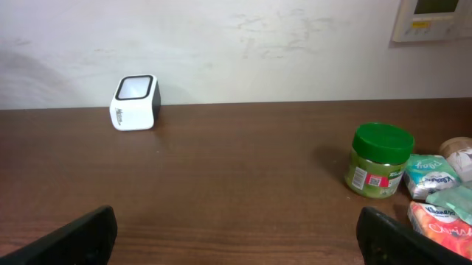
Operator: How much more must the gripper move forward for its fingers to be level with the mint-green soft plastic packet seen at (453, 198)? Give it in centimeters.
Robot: 14.3 cm
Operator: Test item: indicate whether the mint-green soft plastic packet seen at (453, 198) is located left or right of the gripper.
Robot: Right
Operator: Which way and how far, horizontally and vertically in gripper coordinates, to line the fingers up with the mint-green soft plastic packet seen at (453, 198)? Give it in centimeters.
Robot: 24.7 cm right / 10.9 cm down
